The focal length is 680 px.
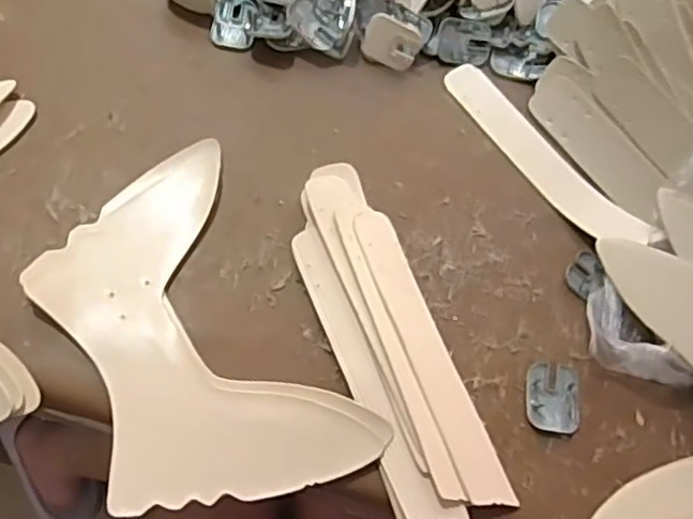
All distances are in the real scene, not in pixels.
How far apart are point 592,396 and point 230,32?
342mm

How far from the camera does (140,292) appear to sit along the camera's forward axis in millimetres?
383

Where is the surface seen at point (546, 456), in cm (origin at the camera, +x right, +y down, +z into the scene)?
(11.3, 11.1, 38.6)

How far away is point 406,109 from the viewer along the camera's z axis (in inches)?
18.91

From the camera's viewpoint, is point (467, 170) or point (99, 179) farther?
point (467, 170)

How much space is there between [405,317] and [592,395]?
120 mm

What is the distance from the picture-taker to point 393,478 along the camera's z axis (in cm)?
36.1

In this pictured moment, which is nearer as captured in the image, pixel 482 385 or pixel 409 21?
pixel 482 385

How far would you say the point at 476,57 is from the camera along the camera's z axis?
50.6 cm

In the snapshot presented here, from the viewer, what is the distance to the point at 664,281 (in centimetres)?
42.3

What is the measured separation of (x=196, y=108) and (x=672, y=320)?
0.33 metres

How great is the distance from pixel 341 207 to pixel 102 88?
0.18 metres

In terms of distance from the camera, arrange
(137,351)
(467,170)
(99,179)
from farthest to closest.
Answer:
(467,170) > (99,179) > (137,351)

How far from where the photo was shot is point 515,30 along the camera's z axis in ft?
1.70

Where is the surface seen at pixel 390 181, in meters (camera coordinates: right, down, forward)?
(0.029, -0.051, 0.450)

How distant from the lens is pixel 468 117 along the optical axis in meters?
0.48

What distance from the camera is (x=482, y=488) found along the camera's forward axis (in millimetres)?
361

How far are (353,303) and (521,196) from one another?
5.77 inches

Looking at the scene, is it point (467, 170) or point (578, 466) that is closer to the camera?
point (578, 466)

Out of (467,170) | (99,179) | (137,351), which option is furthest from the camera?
(467,170)

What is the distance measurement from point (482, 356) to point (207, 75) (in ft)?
0.87

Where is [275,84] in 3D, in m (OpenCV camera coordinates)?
(-0.050, -0.122, 0.474)

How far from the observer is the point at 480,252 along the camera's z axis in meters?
0.44
